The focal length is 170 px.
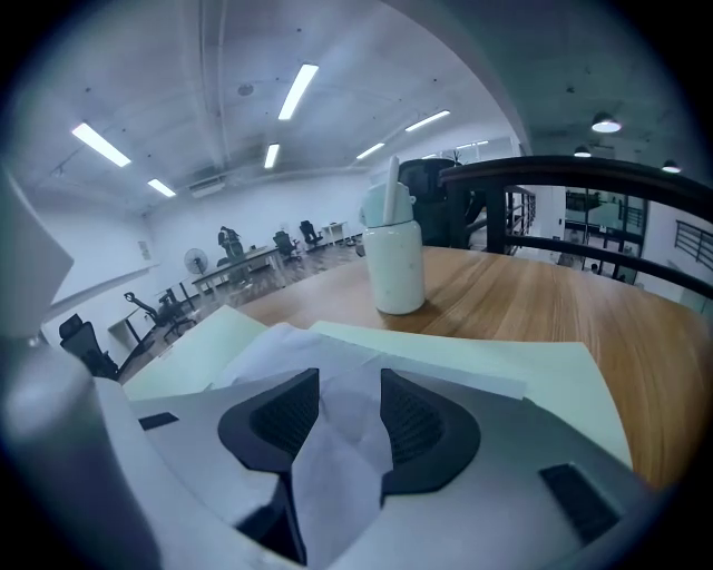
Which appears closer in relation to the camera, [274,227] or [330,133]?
[330,133]

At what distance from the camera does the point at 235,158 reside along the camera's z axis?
2934mm

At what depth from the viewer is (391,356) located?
0.12m

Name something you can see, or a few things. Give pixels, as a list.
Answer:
- folder (535,377)

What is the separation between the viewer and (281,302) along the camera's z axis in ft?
1.25

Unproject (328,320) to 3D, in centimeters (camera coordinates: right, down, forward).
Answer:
(-4.1, 5.5, 27.2)

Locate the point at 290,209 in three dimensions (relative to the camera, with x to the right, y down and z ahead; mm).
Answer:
(-1863, -2291, 4582)

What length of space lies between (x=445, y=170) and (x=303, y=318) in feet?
2.06

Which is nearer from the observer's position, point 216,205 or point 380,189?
point 380,189

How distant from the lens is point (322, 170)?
15.403ft

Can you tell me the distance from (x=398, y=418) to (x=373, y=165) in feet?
21.31

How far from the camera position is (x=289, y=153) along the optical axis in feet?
11.66

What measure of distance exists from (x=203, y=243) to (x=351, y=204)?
4.66 m

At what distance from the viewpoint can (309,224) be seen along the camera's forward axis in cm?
493.5

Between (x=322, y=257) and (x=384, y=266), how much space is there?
424.7 centimetres

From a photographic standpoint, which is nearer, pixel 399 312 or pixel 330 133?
pixel 399 312

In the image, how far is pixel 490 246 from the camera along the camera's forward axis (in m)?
0.46

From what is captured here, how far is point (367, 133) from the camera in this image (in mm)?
3493
